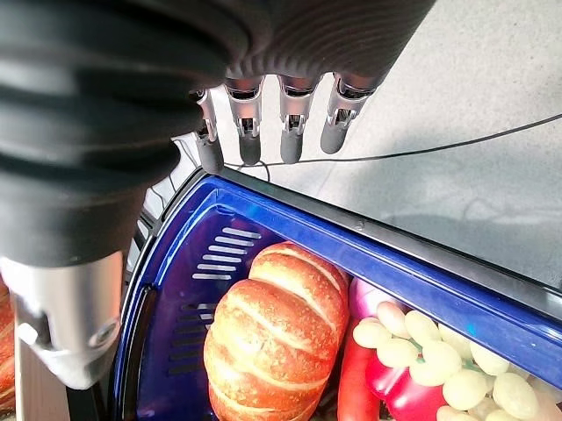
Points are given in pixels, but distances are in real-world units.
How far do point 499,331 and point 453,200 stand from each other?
0.393 meters

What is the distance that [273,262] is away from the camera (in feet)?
1.007

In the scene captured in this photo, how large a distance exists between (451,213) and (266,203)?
1.259ft

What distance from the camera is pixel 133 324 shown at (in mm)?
302

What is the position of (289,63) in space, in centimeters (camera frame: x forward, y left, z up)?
(8.0, -0.6, 4.6)

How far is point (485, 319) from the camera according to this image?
5.71 inches

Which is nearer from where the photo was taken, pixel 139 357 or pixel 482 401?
pixel 482 401

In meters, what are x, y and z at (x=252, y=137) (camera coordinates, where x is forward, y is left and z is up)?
(0.155, 0.008, 0.048)

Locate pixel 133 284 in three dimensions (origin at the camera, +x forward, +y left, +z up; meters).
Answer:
(0.308, 0.148, -0.068)

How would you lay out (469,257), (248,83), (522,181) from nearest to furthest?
(248,83) → (469,257) → (522,181)

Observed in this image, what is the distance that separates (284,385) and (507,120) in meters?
0.517

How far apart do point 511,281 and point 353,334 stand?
0.562ft

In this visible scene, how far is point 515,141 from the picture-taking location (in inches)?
16.91

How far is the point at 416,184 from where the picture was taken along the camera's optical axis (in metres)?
0.508

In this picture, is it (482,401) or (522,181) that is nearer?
(482,401)

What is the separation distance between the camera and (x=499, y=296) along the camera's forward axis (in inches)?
5.63

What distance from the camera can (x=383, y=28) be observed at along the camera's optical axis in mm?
71

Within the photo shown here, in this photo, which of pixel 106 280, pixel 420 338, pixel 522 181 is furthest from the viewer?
pixel 522 181

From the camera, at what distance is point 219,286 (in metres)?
0.365

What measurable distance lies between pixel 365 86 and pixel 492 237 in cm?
45.4

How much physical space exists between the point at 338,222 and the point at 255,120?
9.8 centimetres

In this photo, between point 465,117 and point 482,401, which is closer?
point 482,401

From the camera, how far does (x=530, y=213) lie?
0.407 m
